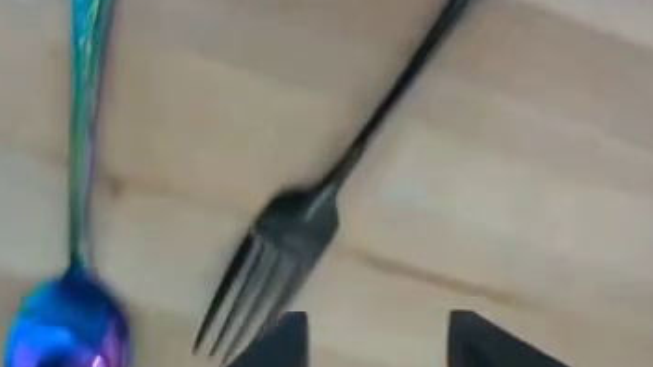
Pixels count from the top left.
**The teal handle at x=88, y=49 doesn't move. Which way, right or left, does the utensil at x=290, y=234 need to travel in the image to reach it?**
left

**Image-space vertical direction needed to move the utensil at x=290, y=234 onto the teal handle at x=88, y=49: up or down?**
up

